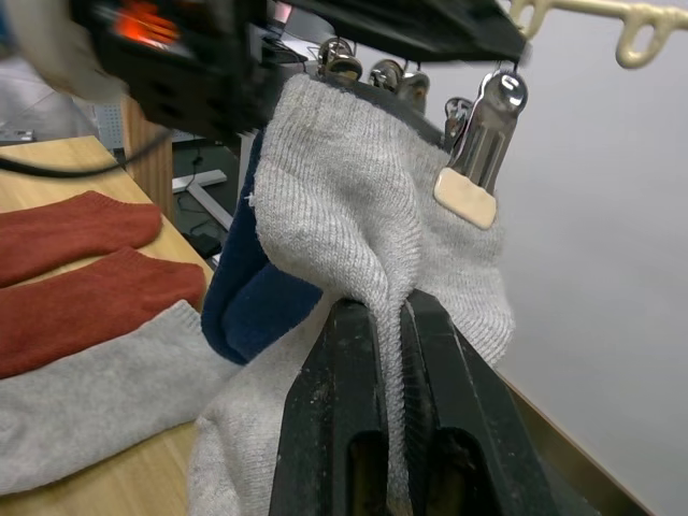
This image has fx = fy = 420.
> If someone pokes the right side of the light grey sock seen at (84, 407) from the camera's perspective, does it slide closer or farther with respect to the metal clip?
Farther
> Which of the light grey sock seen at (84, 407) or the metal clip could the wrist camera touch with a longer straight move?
The light grey sock
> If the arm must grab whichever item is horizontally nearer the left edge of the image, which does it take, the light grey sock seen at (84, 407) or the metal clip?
The light grey sock
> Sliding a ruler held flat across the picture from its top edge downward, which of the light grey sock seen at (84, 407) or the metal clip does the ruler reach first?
The metal clip
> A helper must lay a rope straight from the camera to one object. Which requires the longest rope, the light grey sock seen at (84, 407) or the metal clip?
The light grey sock
